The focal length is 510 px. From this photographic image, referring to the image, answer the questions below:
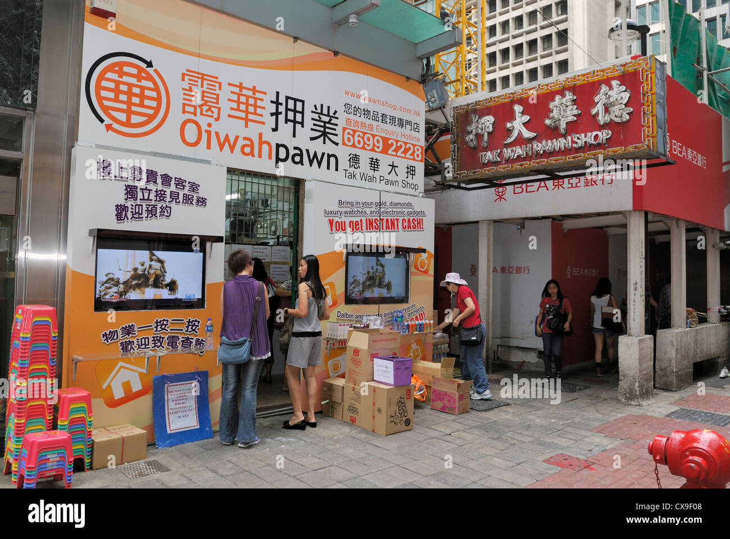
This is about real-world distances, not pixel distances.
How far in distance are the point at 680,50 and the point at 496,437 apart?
375 inches

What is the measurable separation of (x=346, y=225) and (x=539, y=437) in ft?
12.0

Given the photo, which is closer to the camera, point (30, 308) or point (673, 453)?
point (673, 453)

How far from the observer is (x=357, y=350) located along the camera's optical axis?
623cm

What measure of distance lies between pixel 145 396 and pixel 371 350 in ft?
8.37

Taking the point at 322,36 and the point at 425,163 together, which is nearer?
the point at 322,36

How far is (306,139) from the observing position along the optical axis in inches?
266

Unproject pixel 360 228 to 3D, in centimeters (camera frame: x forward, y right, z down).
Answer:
(729, -7, -60)

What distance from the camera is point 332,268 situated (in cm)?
692

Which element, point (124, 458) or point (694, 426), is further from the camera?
point (694, 426)

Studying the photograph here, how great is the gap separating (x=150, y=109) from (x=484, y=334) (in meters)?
5.92

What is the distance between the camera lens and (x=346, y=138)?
287 inches

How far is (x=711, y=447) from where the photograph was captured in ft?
7.81

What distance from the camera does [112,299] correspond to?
5059 millimetres

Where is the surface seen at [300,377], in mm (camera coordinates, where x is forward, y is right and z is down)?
(6266, -797, 1334)

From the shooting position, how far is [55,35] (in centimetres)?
513

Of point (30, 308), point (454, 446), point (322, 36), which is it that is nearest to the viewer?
point (30, 308)

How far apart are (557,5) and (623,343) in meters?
56.6

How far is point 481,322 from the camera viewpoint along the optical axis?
746cm

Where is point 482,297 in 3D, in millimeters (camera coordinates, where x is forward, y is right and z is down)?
(9688, 2256, 544)

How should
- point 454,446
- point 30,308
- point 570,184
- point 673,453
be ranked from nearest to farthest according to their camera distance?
point 673,453 < point 30,308 < point 454,446 < point 570,184

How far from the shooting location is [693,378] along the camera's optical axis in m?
10.1

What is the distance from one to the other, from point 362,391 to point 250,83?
4.00 metres
